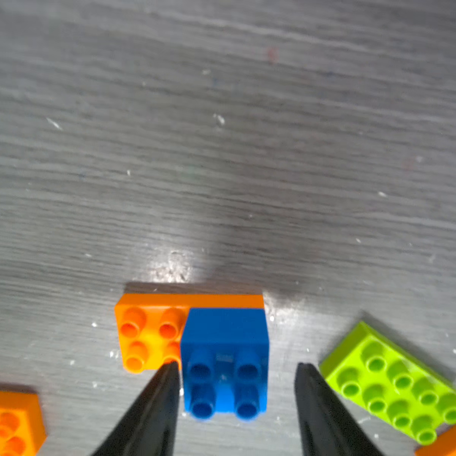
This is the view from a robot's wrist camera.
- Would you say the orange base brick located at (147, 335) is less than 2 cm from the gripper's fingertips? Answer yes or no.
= no
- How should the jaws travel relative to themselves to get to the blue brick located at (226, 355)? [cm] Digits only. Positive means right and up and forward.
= [-0.7, +1.3, -0.2]
